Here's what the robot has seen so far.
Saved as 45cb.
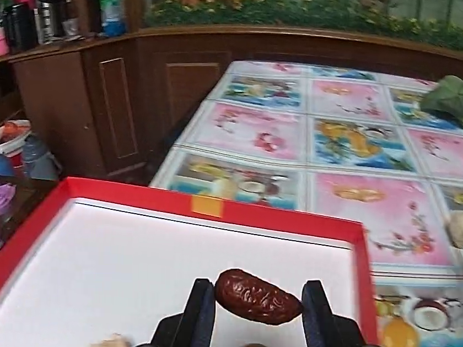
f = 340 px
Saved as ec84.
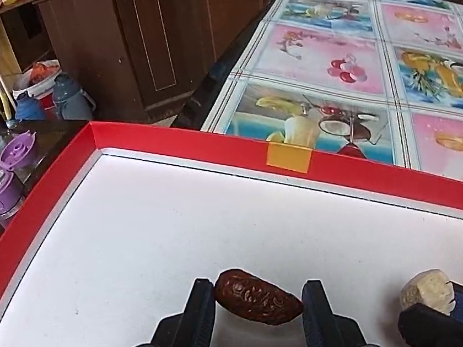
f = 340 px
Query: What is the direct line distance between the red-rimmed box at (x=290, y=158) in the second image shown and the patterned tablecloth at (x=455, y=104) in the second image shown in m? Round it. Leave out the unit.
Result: 0.20
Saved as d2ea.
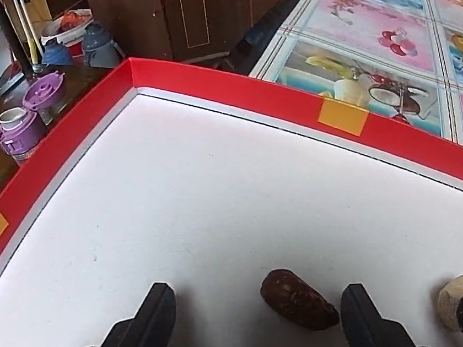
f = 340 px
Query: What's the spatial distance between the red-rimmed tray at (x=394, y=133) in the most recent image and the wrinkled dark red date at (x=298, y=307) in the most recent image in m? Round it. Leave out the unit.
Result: 0.10
